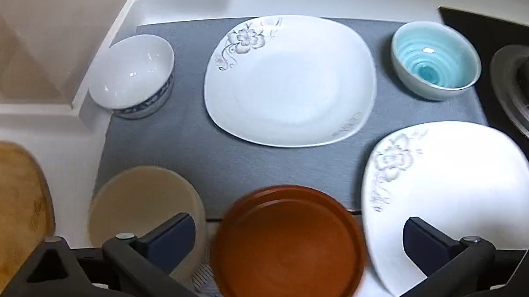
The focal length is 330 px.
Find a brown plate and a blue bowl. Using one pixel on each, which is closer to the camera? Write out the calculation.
Brown plate: at (289, 246), depth ≈ 31.0 cm
Blue bowl: at (435, 66), depth ≈ 43.2 cm
Depths: 31.0 < 43.2
Answer: brown plate
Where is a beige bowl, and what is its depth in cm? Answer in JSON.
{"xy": [144, 202], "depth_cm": 30.5}
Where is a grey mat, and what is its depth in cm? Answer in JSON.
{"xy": [156, 149], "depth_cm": 36.6}
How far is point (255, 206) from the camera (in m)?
0.33
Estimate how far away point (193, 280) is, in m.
0.29
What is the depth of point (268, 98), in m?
0.40
